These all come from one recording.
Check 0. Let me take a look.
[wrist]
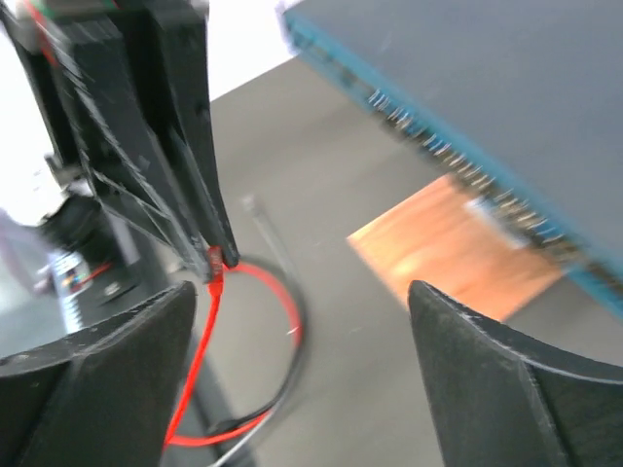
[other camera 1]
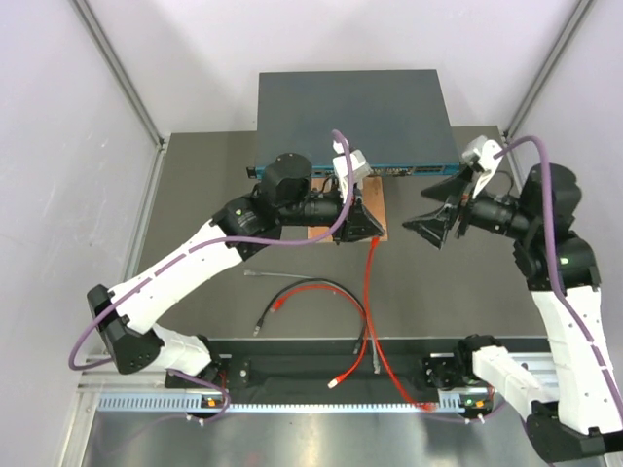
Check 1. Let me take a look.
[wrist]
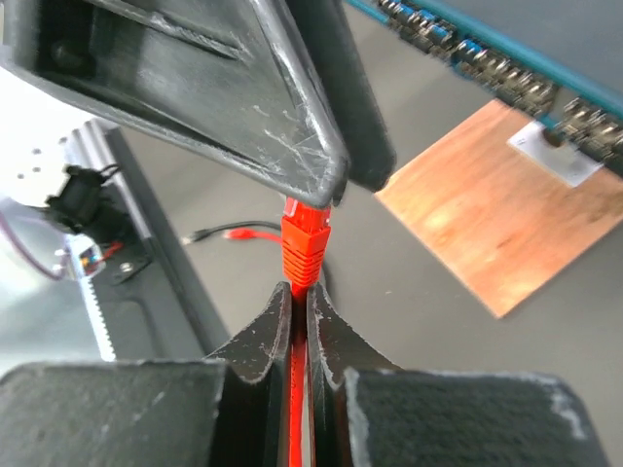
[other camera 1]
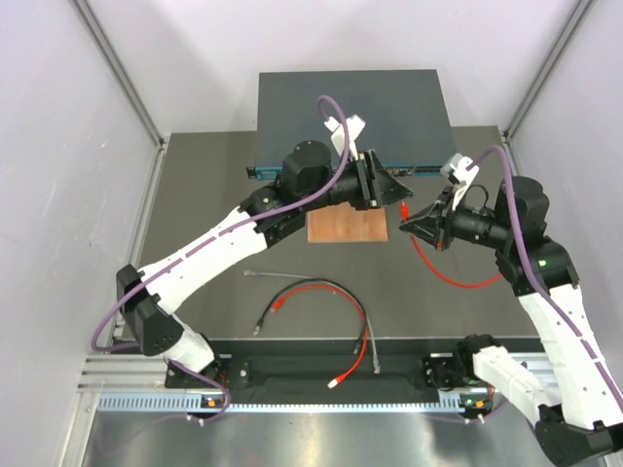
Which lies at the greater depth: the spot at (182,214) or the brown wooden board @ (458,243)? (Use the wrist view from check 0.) the brown wooden board @ (458,243)
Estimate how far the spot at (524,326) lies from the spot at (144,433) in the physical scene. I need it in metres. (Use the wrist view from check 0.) 0.506 metres
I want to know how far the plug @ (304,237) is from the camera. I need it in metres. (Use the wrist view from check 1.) 0.111 metres
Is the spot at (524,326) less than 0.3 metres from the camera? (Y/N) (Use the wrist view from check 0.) N
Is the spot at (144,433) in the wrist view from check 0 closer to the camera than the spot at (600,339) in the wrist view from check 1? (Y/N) Y
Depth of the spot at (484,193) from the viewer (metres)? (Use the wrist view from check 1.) 0.475 metres
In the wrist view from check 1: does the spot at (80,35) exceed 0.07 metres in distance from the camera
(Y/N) Y
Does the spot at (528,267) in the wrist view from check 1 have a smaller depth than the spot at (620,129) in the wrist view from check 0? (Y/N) N
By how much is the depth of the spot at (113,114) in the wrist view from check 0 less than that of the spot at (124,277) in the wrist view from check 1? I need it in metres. 0.416 metres
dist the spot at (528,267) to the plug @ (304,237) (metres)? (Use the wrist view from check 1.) 0.400 metres
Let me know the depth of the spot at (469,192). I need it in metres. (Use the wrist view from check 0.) 0.287 metres
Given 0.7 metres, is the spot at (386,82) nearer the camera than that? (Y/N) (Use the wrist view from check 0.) Y
